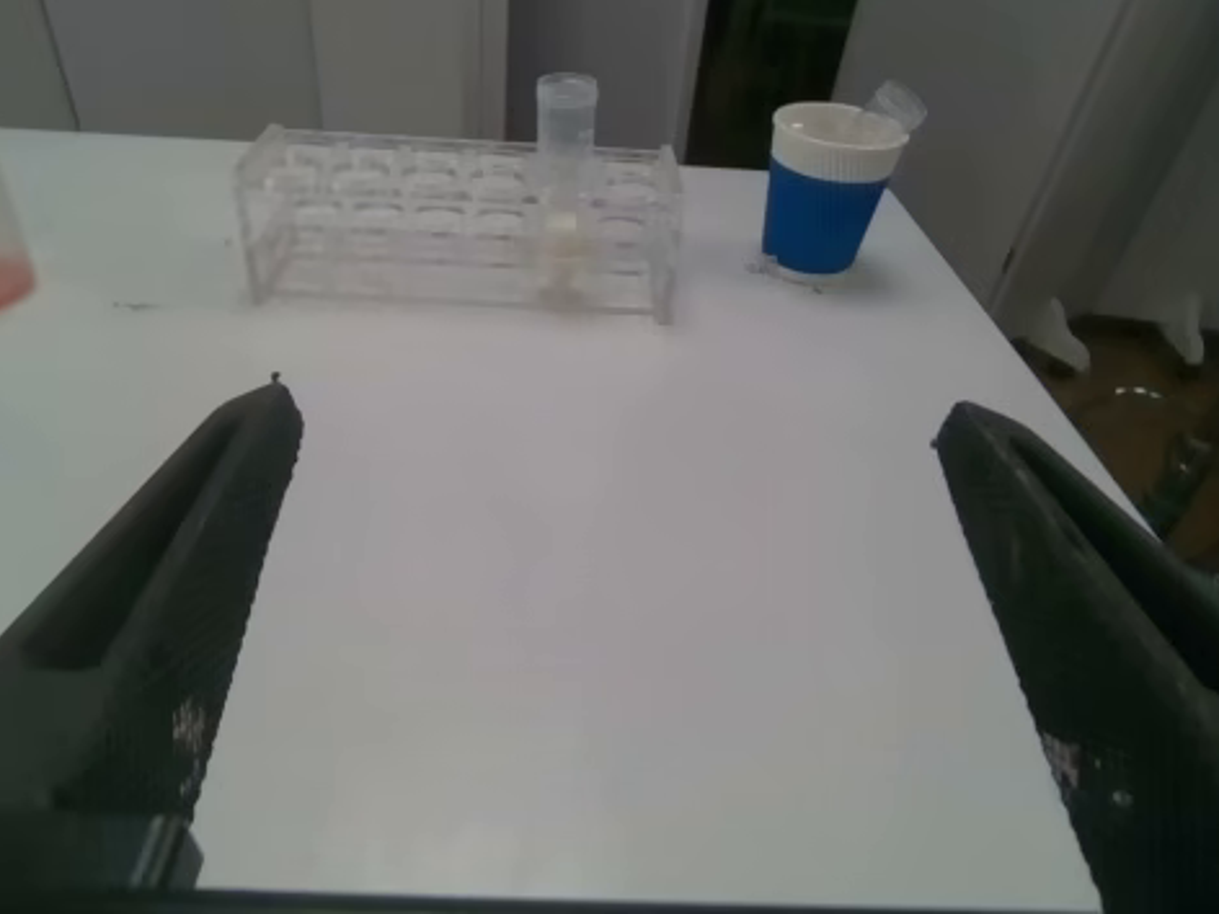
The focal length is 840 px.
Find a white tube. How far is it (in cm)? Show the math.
Location: (564, 179)
Edges: (564, 308), (568, 73)
Apparent size = √((568 - 564)² + (308 - 73)²) = 235 px
Real size ≈ 12.4 cm
Depth = focal length · real size / apparent size = 840 · 12.4 / 235 = 44.3 cm
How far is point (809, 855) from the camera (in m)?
0.25
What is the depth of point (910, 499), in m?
0.37
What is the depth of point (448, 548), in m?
0.34
